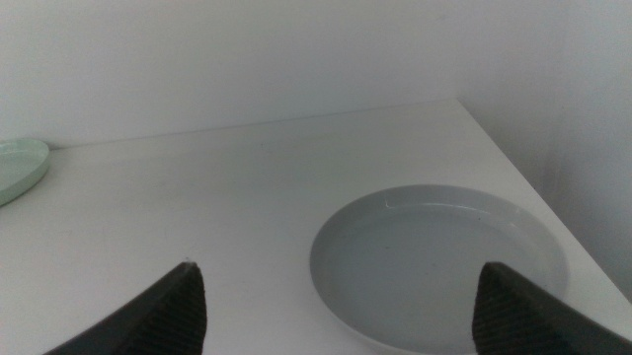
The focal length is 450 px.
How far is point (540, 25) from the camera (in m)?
0.58
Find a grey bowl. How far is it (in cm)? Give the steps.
Position in the image: (439, 264)
Opposite edges: (309, 263), (567, 276)
Apparent size = sqrt((567 - 309)^2 + (276 - 263)^2) = 258 px
Real size: about 18.8 cm
Depth = focal length * real size / apparent size = 450 * 18.8 / 258 = 32.8 cm
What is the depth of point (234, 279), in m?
0.37
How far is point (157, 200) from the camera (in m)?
0.49
